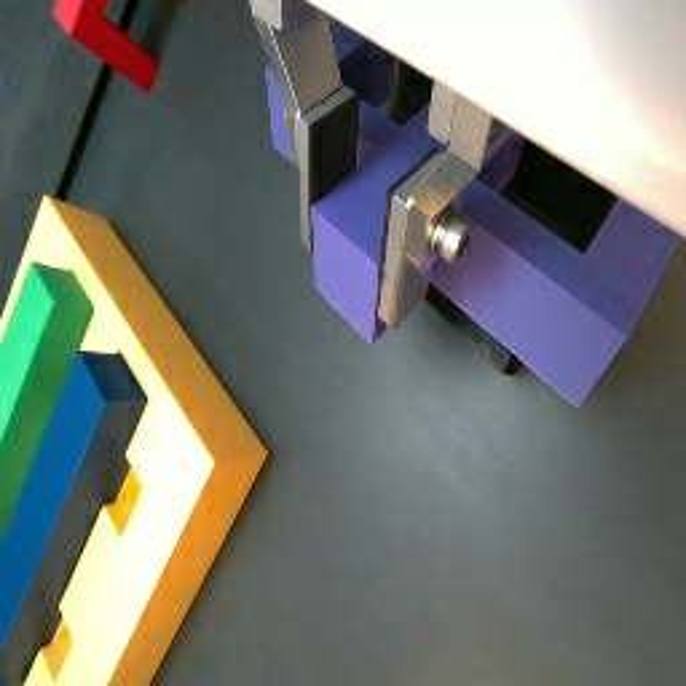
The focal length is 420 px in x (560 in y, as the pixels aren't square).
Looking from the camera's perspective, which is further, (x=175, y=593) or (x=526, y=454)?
(x=175, y=593)

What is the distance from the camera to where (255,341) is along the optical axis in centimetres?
29.0

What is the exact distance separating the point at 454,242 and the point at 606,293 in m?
0.06

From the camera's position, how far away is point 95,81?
0.38 metres

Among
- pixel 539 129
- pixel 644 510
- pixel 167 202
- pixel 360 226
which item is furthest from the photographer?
pixel 167 202

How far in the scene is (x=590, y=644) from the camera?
19.3 cm

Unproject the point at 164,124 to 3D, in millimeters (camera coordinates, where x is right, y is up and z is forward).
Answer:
(-141, 138, 346)

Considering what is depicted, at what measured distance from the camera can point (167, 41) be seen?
1.149 feet

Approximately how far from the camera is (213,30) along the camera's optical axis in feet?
1.07

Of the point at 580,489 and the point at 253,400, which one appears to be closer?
the point at 580,489

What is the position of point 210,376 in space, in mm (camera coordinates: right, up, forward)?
(-88, -16, 295)

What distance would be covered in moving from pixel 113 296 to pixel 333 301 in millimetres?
191

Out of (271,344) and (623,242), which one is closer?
(623,242)

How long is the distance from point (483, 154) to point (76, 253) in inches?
11.69

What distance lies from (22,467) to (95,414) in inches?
4.68

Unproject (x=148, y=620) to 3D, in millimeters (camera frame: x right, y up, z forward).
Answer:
(-118, -131, 264)

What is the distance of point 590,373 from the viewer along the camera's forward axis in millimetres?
139

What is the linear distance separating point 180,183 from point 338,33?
7.03 inches

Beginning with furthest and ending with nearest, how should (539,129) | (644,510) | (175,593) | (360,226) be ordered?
1. (175,593)
2. (644,510)
3. (360,226)
4. (539,129)

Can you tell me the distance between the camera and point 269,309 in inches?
11.29

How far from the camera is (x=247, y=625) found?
0.919 feet

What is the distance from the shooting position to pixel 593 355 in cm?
13.6

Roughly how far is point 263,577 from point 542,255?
22.6cm
